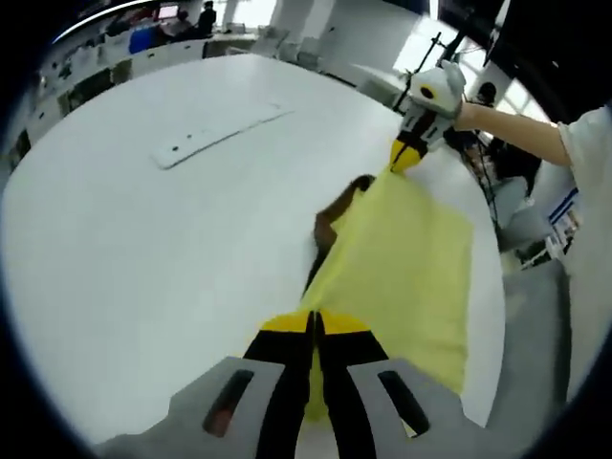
Does the gap between the lens and the spot at pixel (185, 366) exceed 4cm?
Options: No | Yes
Yes
Say how far the spot at pixel (146, 256) is from the spot at pixel (336, 277).
Options: 16.7cm | 25.1cm
16.7cm
What's the straight distance from the spot at pixel (167, 214) over to the spot at pixel (416, 158)?
Options: 31.9cm | 21.6cm | 47.2cm
31.9cm
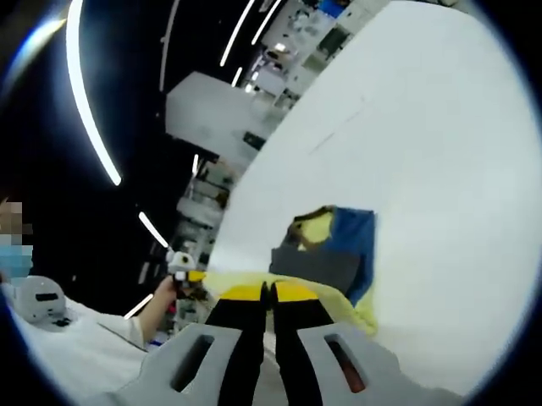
Does the gap between the lens and the spot at pixel (205, 96) exceed 100cm?
Options: Yes | No
Yes
Say how far the spot at pixel (342, 249) is from the spot at pixel (345, 293).
Options: 4.8cm | 7.5cm
7.5cm
What's the straight distance from the spot at pixel (256, 188) over to the spot at pixel (205, 96)?
Options: 273.2cm | 165.4cm | 100.2cm
273.2cm
